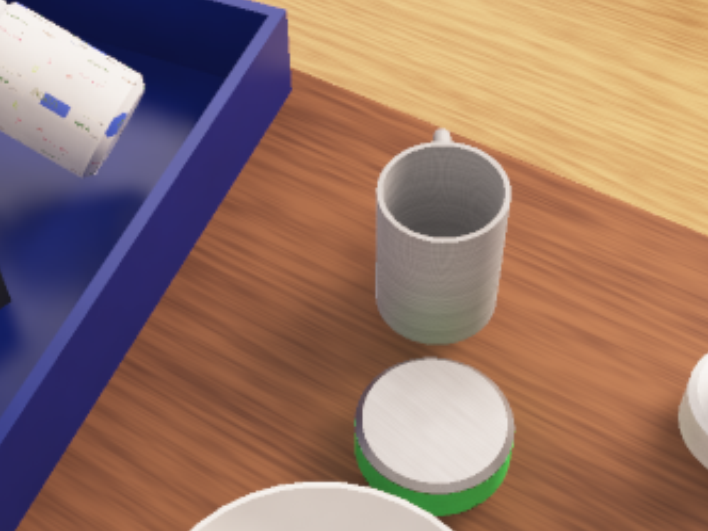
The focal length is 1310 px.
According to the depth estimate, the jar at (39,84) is 0.775 metres from the camera.
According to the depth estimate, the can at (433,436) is 0.717 metres from the camera.
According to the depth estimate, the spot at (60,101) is 0.777 metres from the camera.
